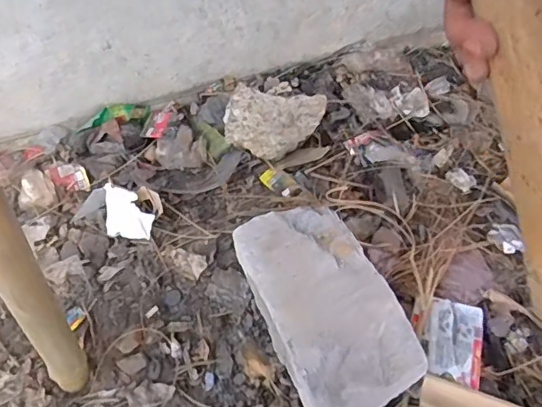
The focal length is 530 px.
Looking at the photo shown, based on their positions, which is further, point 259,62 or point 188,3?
point 259,62

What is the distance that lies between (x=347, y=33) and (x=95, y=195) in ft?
2.429

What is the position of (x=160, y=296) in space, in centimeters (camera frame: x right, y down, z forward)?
(-20.3, 16.6, 98.6)

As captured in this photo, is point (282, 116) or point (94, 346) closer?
point (94, 346)

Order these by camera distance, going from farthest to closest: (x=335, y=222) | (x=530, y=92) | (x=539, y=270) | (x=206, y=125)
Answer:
(x=206, y=125)
(x=335, y=222)
(x=539, y=270)
(x=530, y=92)

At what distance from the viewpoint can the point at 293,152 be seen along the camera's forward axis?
1245mm

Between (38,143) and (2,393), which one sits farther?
(38,143)

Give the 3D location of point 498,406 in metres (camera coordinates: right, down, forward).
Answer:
(0.331, 0.293, 0.829)

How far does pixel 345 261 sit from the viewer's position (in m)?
0.931

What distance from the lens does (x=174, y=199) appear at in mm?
1153

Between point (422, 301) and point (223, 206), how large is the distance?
438 mm

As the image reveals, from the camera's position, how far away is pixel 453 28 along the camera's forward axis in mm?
249

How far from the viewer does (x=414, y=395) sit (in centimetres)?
88.2

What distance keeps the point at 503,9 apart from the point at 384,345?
0.699m

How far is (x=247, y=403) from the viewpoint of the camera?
864mm

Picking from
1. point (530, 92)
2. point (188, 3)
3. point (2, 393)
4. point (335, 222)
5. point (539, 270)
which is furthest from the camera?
point (188, 3)

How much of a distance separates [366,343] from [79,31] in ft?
2.670

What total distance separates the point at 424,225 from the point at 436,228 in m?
0.028

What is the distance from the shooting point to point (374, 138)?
4.021 ft

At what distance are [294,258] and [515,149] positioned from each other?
2.221ft

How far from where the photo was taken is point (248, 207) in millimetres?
1124

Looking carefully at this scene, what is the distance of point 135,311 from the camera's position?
3.135 feet

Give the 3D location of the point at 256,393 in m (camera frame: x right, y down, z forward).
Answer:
(-0.024, 0.296, 0.876)
